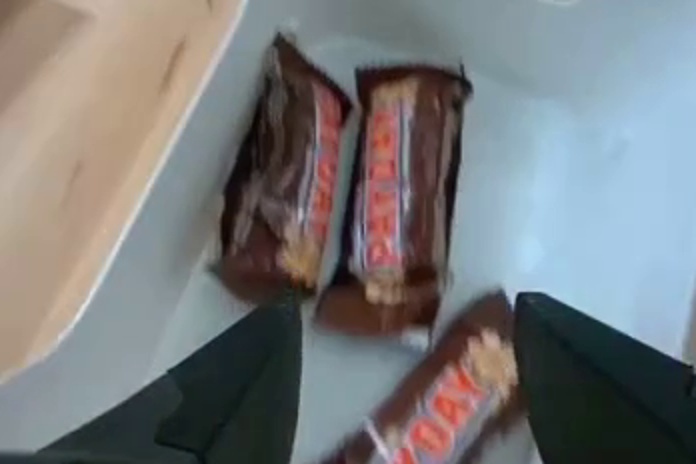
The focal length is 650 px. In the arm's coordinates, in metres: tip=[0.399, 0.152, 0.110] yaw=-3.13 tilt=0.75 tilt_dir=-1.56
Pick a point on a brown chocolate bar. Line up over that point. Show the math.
Brown chocolate bar: at (379, 301)
Going straight down, the gripper lands at: (387, 390)
Offset right in the image ≈ -0.003 m
Offset up in the image ≈ 0.026 m
Image right, in the arm's axes = (cos(yaw), sin(yaw)) = (cos(-3.13), sin(-3.13)) = (-1.000, -0.012)
Image up, in the arm's axes = (-sin(yaw), cos(yaw)) = (0.012, -1.000)
Move = offset right × image right + offset up × image up = -0.003 × (-1.000, -0.012) + 0.026 × (0.012, -1.000) = (0.003, -0.026) m
New position = tip + move = (0.399, 0.152) + (0.003, -0.026) = (0.402, 0.126) m
Length of the move = √(0.003² + (-0.026)²) = 0.026 m
Lined up before the move (within 0.02 m)? 0.026 ≥ 0.02, so no
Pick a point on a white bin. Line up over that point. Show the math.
White bin: at (601, 67)
Going straight down, the gripper lands at: (387, 390)
Offset right in the image ≈ 0.073 m
Offset up in the image ≈ 0.102 m
Image right, in the arm's axes = (cos(yaw), sin(yaw)) = (cos(-3.13), sin(-3.13)) = (-1.000, -0.012)
Image up, in the arm's axes = (-sin(yaw), cos(yaw)) = (0.012, -1.000)
Move = offset right × image right + offset up × image up = 0.073 × (-1.000, -0.012) + 0.102 × (0.012, -1.000) = (-0.072, -0.103) m
New position = tip + move = (0.399, 0.152) + (-0.072, -0.103) = (0.327, 0.049) m
Length of the move = √((-0.072)² + (-0.103)²) = 0.126 m
Lined up before the move (within 0.02 m)? 0.126 ≥ 0.02, so no
